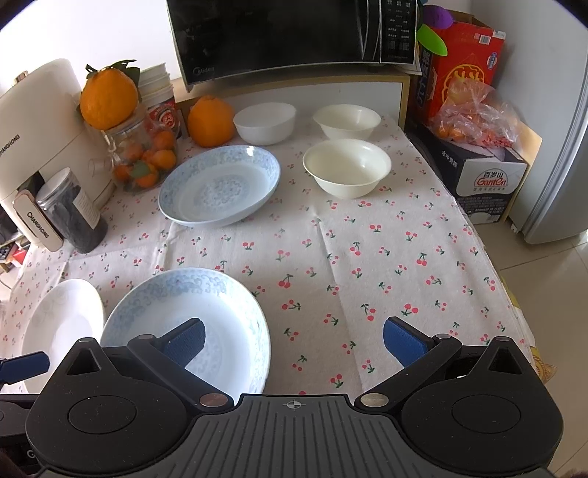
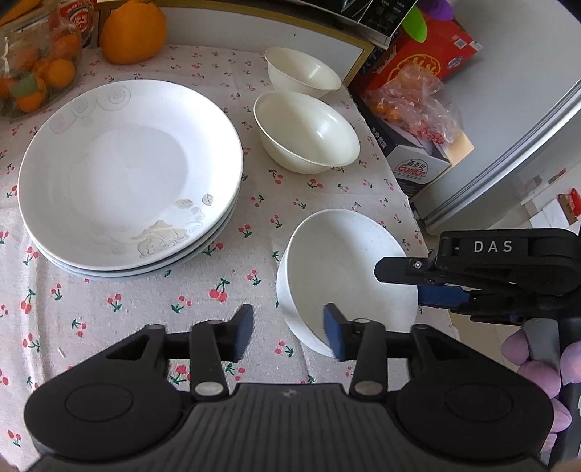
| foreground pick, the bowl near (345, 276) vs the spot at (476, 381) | spot at (476, 381) |
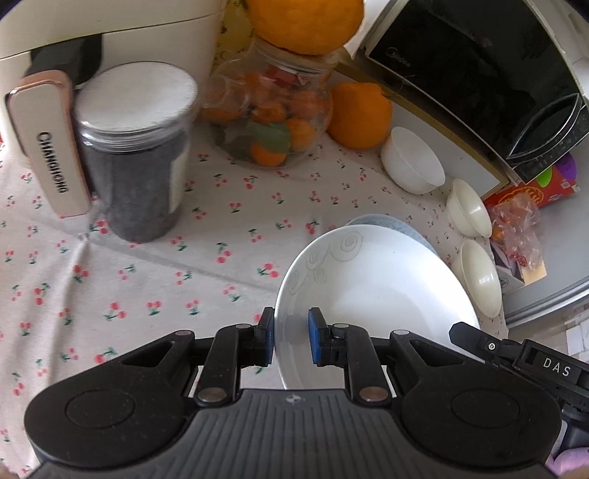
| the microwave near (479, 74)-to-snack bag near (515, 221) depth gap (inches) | 12 |
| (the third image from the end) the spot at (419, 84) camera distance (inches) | 24 |
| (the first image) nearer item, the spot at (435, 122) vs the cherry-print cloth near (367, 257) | cherry-print cloth near (367, 257) |
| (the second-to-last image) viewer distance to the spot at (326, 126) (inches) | 11 |
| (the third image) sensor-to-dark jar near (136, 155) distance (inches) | 5 |
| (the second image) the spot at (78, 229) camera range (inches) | 5 |
